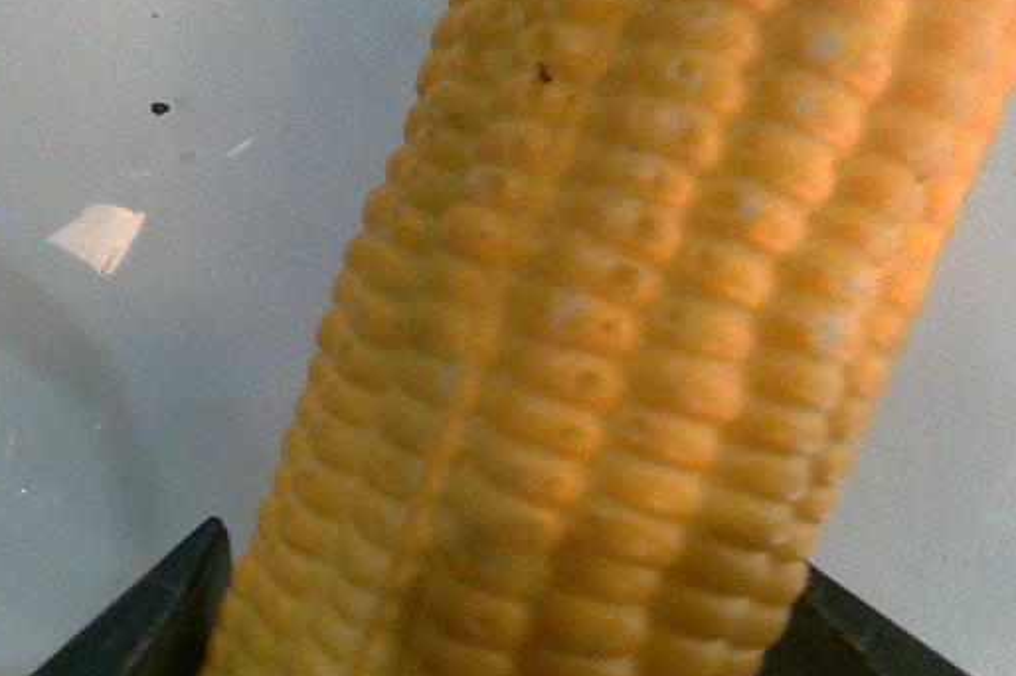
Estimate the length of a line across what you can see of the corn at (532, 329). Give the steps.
Physical span: about 4.5 cm
Opposite edges: (346, 255), (853, 457)
Span in pixels = sqrt((853 - 346)^2 + (457 - 255)^2) = 546 px
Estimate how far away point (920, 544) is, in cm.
10.8
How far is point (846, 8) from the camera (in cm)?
5.4
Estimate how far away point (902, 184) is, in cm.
5.6
